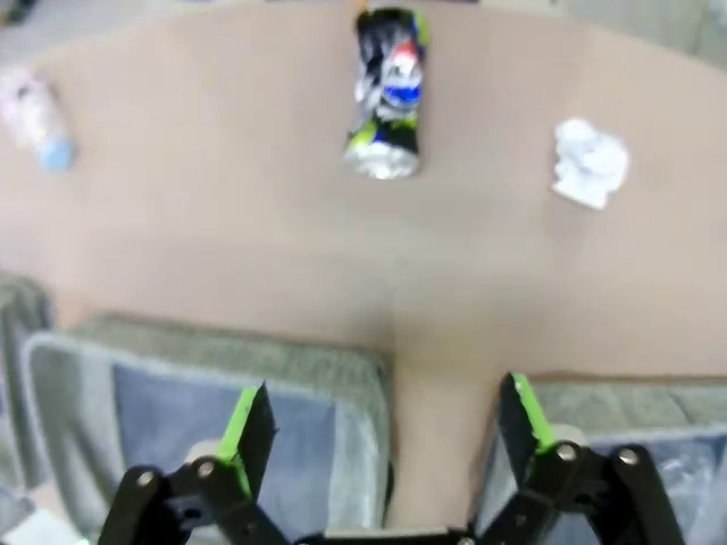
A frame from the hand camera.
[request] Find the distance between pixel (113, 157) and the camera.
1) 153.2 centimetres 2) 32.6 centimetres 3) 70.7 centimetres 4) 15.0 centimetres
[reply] 2
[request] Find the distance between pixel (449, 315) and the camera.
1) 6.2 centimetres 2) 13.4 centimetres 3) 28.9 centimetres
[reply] 3
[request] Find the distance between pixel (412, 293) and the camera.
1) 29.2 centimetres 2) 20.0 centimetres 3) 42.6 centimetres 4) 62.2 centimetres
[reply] 1
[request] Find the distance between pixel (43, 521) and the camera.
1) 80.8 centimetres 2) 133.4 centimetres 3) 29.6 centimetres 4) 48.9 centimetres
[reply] 4
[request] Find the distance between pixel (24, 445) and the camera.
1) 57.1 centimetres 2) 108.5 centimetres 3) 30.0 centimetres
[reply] 3
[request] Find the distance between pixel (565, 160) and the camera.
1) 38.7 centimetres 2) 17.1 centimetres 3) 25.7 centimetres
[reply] 3
